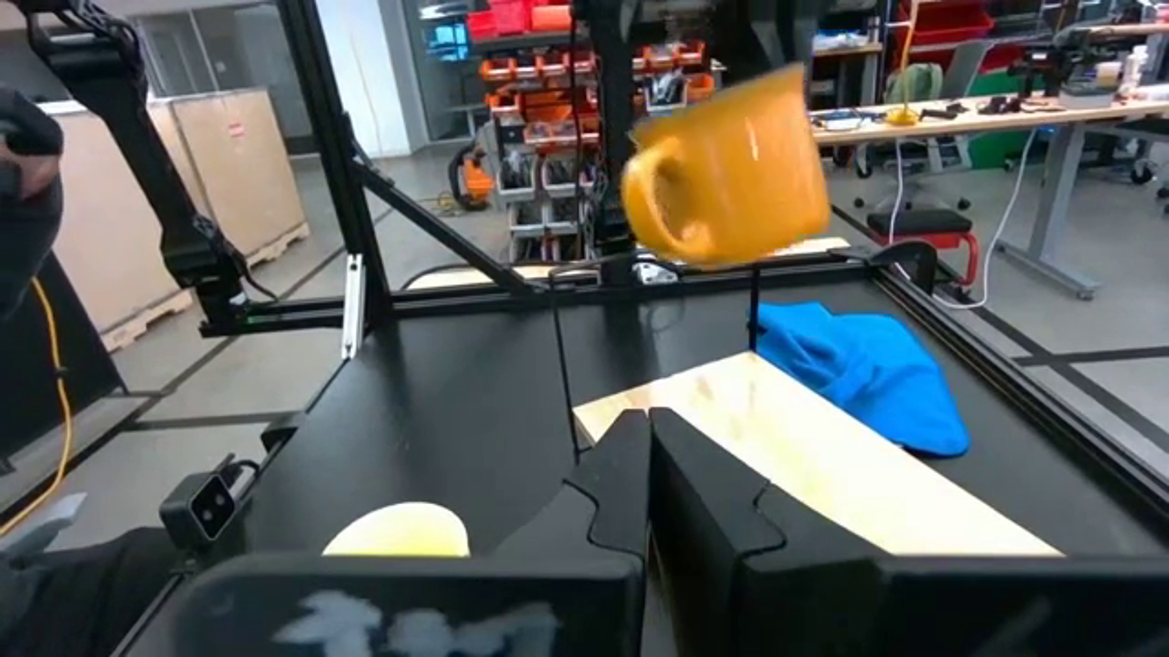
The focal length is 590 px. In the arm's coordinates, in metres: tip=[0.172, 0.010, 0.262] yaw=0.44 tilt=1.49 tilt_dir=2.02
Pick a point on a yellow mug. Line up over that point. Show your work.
Yellow mug: pixel (724, 192)
Going straight down, the gripper lands: below the image
Offset right in the image ≈ 0.062 m
Offset up in the image ≈ 0.244 m
Image right, in the arm's axes = (cos(yaw), sin(yaw)) = (cos(0.44), sin(0.44)) = (0.905, 0.426)
Image up, in the arm's axes = (-sin(yaw), cos(yaw)) = (-0.426, 0.905)
Move = offset right × image right + offset up × image up = 0.062 × (0.905, 0.426) + 0.244 × (-0.426, 0.905) = (-0.048, 0.247) m
New position = tip + move = (0.172, 0.010) + (-0.048, 0.247) = (0.124, 0.257) m
Length of the move = √((-0.048)² + 0.247²) = 0.252 m
Lined up before the move (within 0.02 m)? 0.252 ≥ 0.02, so no
